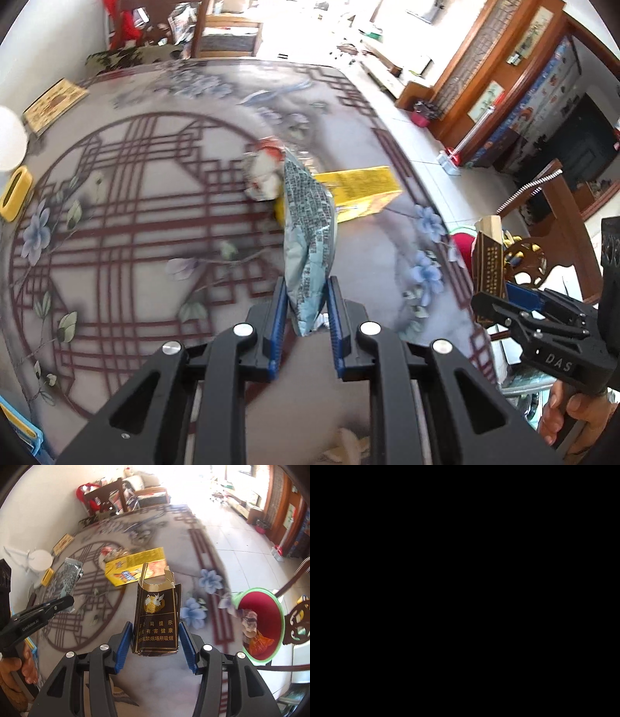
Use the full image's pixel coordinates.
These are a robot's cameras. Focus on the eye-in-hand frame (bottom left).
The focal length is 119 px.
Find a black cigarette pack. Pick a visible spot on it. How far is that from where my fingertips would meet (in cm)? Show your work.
Where the fingertips would meet: at (156, 628), depth ≈ 12.9 cm
Black cigarette pack: at (157, 618), depth ≈ 11.4 cm
Ahead = object depth − fingertip depth = 11.4 − 12.9 = -1.5 cm
Right of the fingertips ≈ 0.1 cm
Down from the fingertips ≈ -1.5 cm
Straight-line distance = √(ahead² + right² + down²) = √((-1.5)² + 0.1² + (-1.5)²) = 2.1 cm
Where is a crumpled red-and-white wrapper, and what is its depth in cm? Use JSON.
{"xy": [108, 554], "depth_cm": 26.0}
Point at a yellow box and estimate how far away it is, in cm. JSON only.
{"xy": [133, 567], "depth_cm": 23.7}
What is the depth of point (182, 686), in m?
0.166
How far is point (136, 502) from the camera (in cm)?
138.9
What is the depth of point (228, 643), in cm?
18.4
